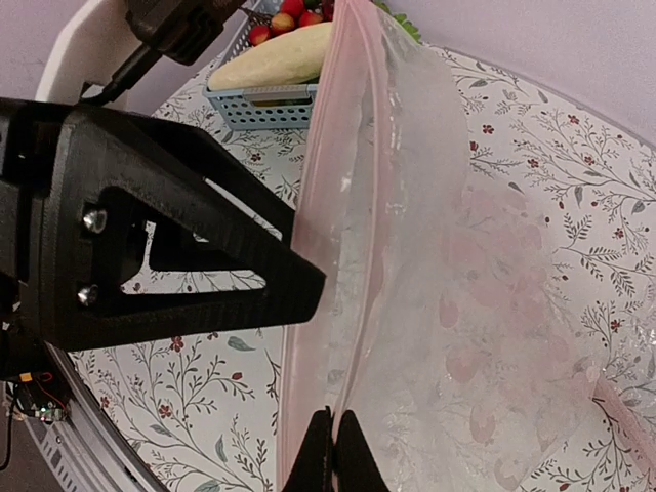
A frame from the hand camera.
> Estimate depth: the blue basket seen at [261, 103]. Roughly is fine. Spell it out.
Forty centimetres.
> Quick one: the long cream-white vegetable seen at [277, 59] or the surface at [480, 77], which is farther out from the camera?
The surface at [480, 77].
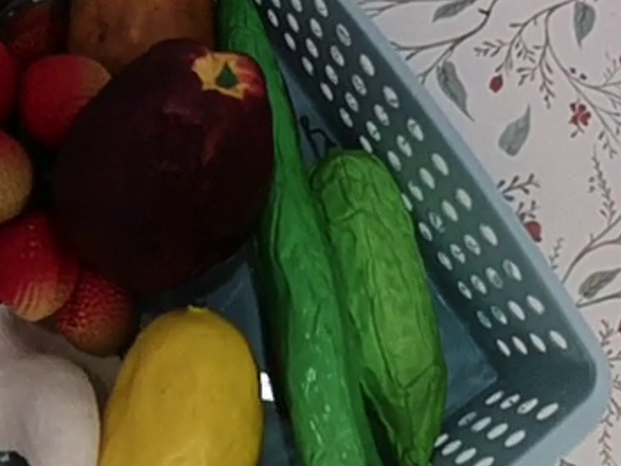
> Estimate depth: the cream-white vegetable seen at [23, 396]. Roughly is fine. Spell it out.
Nineteen centimetres.
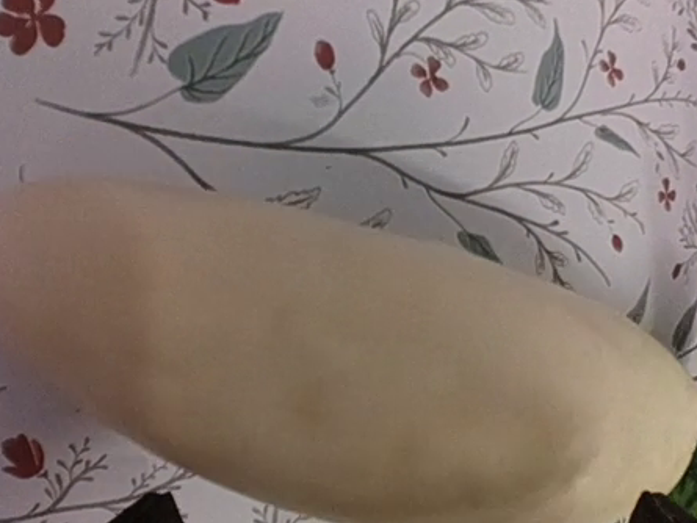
> Estimate depth: the surface at [371, 158]. Roughly is fine. Spell it out.
Fourteen centimetres.
